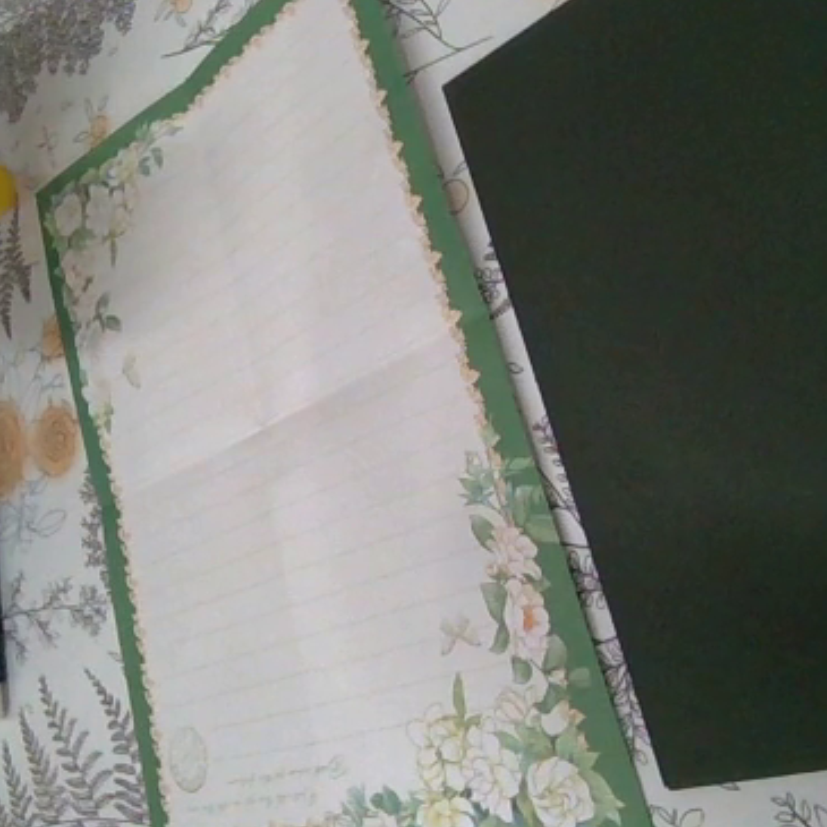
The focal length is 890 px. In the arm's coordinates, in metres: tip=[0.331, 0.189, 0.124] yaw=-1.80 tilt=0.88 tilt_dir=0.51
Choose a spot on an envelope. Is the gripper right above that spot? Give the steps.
Envelope: at (796, 275)
Spot straight below the gripper: (742, 605)
Error right in the image ≈ 0.017 m
Error up in the image ≈ 0.065 m
Image right, in the arm's axes = (cos(yaw), sin(yaw)) = (cos(-1.80), sin(-1.80)) = (-0.227, -0.974)
Image up, in the arm's axes = (-sin(yaw), cos(yaw)) = (0.974, -0.227)
Move = error right × image right + error up × image up = 0.017 × (-0.227, -0.974) + 0.065 × (0.974, -0.227) = (0.059, -0.031) m
New position = tip + move = (0.331, 0.189) + (0.059, -0.031) = (0.390, 0.158) m
Distance to move = √(0.059² + (-0.031)²) = 0.067 m
Lined up (within 0.02 m)? 0.067 ≥ 0.02, so no
